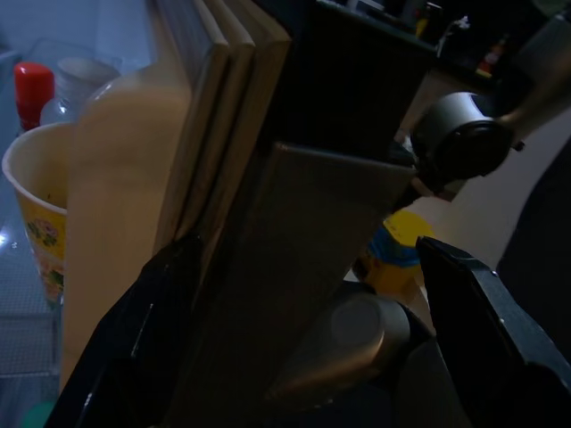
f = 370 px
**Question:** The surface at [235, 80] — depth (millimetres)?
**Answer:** 86 millimetres

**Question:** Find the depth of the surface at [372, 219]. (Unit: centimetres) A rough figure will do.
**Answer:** 12 centimetres

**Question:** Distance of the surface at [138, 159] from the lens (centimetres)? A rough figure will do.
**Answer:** 10 centimetres

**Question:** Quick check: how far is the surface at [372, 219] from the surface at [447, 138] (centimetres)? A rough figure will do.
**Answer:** 22 centimetres

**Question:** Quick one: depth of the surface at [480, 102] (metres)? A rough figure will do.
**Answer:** 0.31 metres

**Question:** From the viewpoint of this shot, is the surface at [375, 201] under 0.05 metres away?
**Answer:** no

